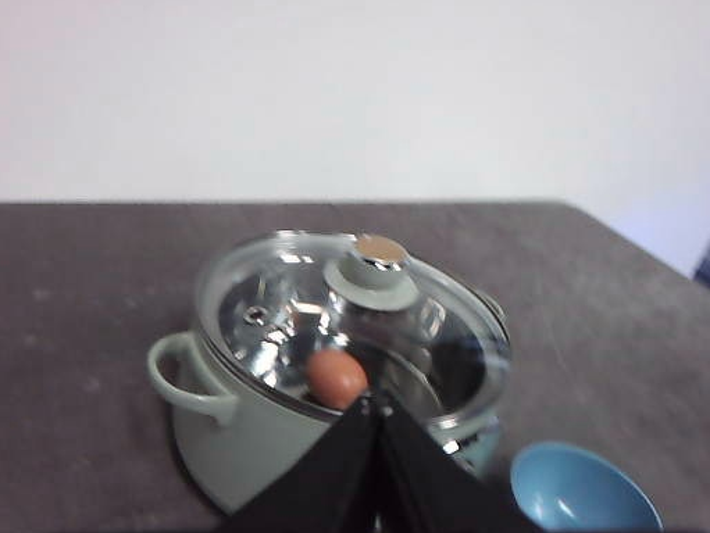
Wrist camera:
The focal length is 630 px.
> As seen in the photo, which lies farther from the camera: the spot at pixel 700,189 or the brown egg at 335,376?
the spot at pixel 700,189
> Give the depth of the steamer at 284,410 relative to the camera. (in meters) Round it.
0.37 metres
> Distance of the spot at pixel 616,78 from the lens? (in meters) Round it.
1.16 metres
